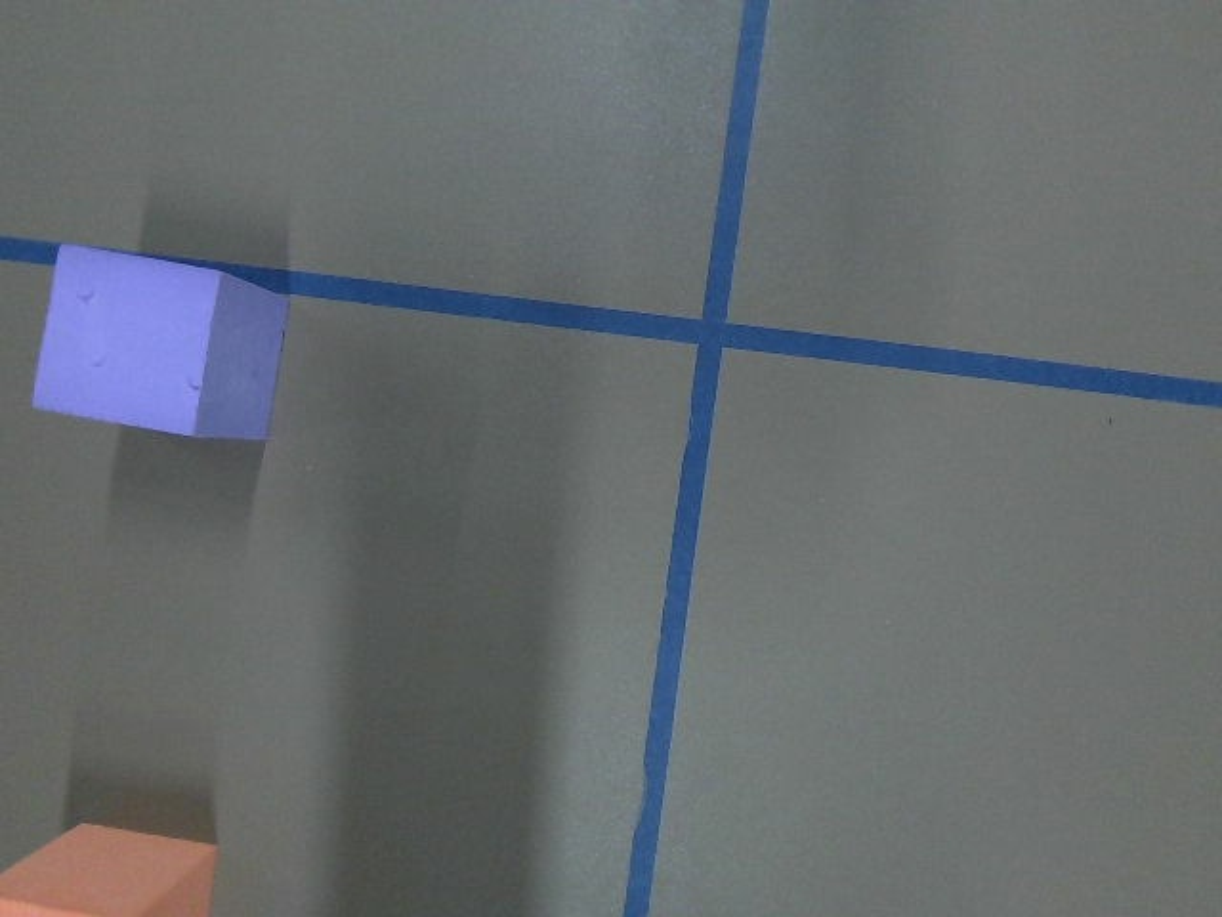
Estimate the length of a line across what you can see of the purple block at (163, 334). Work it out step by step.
Real size ≈ 5.9 cm
Edges: (148, 426), (176, 264)
Apparent size = √((176 − 148)² + (426 − 264)²) = 164 px
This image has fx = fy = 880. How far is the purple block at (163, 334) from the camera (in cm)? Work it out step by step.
Distance from the camera = focal length × real size ÷ apparent size = 880 × 5.9 ÷ 164 = 31.7 cm
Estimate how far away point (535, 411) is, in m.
0.370
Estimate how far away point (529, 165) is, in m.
0.371
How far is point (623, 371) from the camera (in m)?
0.369
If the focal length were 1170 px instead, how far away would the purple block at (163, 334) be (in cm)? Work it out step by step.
Distance from the camera = focal length × real size ÷ apparent size = 1170 × 5.9 ÷ 164 = 42.1 cm
